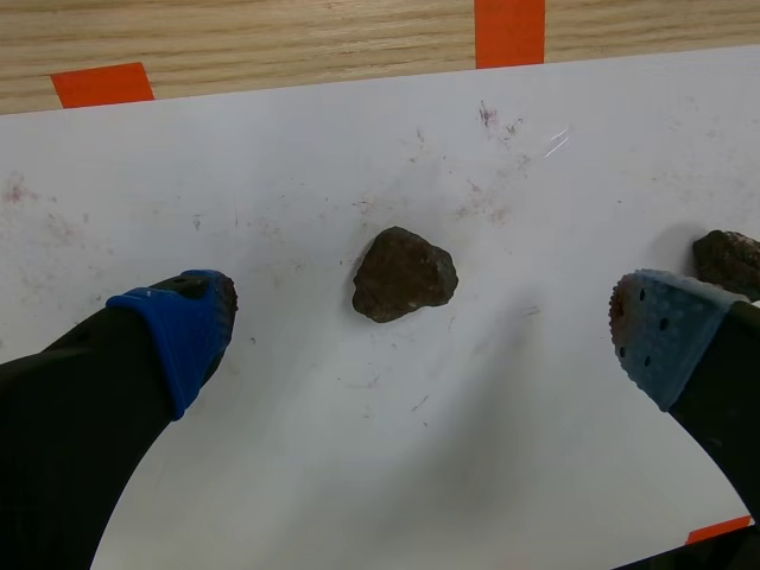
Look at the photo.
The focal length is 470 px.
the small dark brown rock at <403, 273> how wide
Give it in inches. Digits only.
1.0
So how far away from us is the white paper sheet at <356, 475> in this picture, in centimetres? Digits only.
15.9
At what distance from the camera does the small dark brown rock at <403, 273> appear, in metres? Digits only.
0.122
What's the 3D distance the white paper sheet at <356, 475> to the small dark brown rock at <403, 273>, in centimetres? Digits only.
7.8
